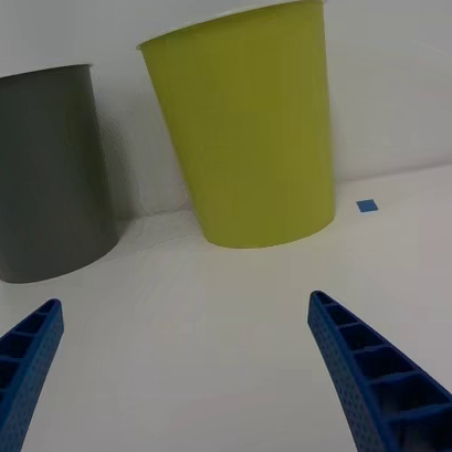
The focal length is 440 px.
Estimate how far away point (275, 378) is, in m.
0.265
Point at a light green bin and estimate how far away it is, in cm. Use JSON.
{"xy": [248, 127], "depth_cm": 42.1}
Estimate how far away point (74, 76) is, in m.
0.487
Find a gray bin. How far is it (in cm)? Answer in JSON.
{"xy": [33, 176], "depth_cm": 47.2}
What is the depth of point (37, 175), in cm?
47.3
